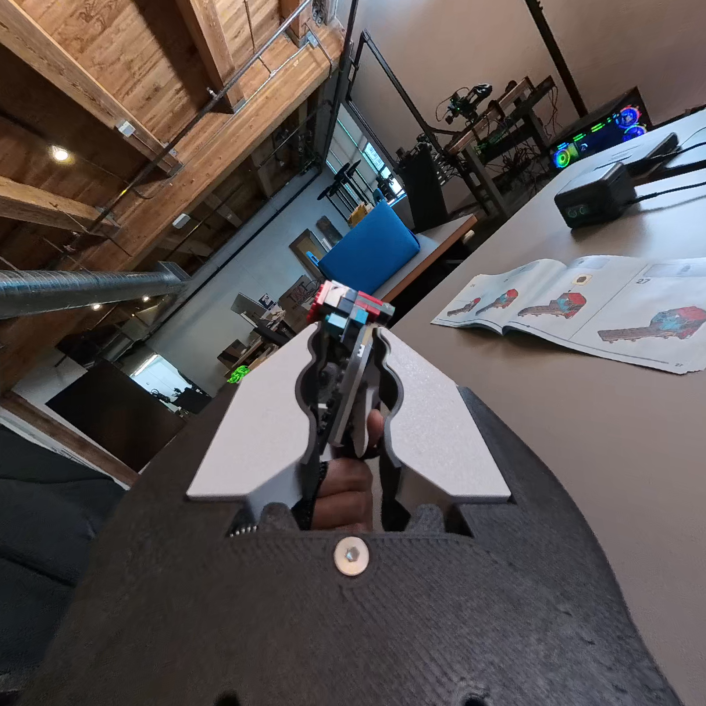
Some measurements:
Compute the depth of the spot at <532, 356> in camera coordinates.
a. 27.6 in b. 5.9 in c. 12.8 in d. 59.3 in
c
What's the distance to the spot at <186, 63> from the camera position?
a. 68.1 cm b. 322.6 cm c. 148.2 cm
b
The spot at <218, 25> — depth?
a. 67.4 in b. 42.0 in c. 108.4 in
c
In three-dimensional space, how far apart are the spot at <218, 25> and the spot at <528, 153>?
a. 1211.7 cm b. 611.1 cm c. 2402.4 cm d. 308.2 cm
d
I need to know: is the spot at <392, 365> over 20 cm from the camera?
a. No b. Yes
a
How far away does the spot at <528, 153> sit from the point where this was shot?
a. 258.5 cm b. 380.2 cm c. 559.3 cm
a
